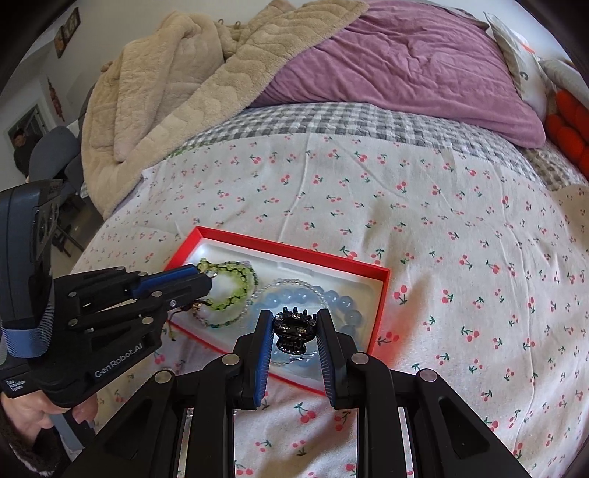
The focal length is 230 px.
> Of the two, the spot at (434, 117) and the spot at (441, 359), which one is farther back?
The spot at (434, 117)
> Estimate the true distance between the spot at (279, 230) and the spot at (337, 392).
199mm
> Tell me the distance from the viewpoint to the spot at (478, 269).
167mm
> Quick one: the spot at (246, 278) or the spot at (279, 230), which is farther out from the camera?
The spot at (279, 230)
